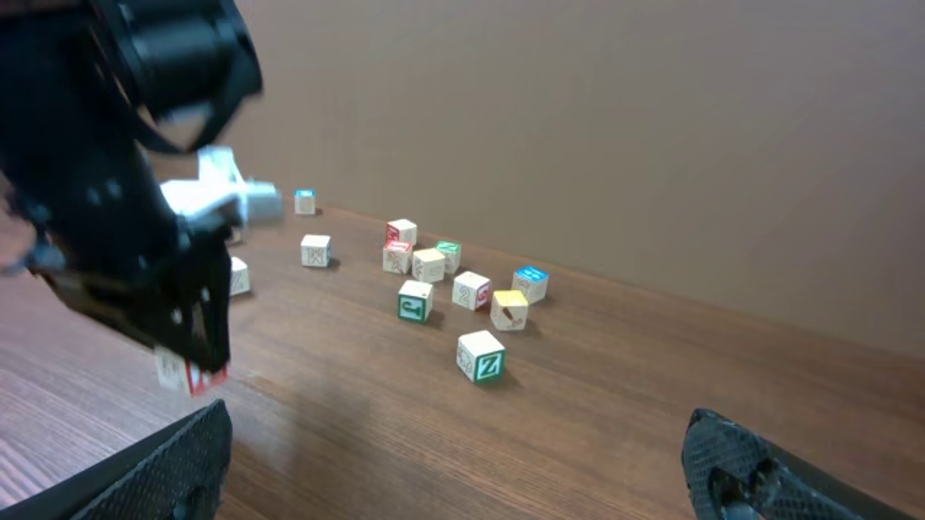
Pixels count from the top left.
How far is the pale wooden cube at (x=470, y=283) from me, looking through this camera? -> around 50 centimeters
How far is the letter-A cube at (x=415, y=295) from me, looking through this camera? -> around 47 centimeters
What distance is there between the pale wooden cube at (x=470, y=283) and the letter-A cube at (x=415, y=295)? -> around 7 centimeters
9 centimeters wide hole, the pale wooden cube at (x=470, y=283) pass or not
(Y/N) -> Y
